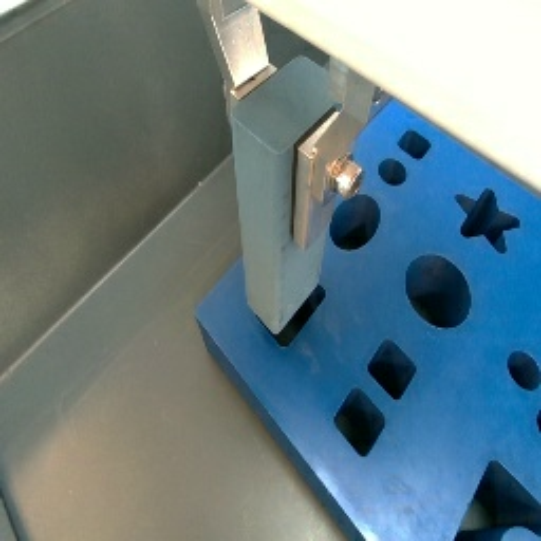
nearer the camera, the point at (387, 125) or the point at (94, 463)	the point at (94, 463)
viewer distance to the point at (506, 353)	200 millimetres
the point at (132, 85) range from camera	255 millimetres
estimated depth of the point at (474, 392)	191 millimetres
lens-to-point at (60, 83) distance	222 millimetres
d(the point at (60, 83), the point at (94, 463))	197 millimetres
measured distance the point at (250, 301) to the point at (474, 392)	137 millimetres
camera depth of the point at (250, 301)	193 millimetres
